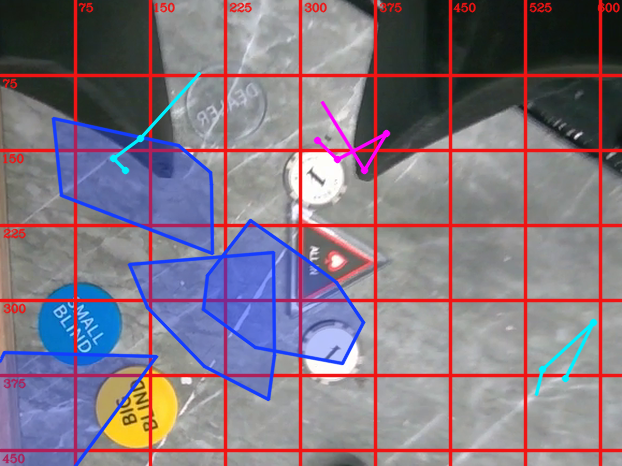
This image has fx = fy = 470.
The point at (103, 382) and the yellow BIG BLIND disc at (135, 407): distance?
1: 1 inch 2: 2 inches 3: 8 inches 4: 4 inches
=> 1
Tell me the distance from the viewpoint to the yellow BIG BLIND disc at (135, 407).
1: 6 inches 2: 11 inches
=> 2
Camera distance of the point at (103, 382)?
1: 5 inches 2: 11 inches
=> 2
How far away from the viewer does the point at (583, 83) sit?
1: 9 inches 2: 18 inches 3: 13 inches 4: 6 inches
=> 3
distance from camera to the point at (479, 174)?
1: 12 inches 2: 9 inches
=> 1
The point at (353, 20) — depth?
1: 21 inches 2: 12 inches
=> 2
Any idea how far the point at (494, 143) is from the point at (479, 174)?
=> 1 inch
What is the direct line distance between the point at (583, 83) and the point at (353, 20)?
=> 6 inches
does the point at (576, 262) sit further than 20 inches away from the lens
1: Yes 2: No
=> 2
